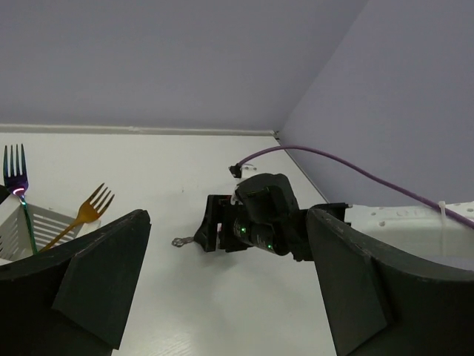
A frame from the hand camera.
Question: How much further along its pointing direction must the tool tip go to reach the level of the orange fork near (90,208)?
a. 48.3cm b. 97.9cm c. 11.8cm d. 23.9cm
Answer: c

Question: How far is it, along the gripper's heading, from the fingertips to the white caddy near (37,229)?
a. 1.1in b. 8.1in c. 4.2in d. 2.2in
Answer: c

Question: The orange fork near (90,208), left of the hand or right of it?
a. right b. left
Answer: b

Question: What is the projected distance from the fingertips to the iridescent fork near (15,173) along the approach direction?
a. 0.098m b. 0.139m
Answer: b

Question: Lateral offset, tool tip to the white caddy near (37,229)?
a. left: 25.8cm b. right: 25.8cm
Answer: a

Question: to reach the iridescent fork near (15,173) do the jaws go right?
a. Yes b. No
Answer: b

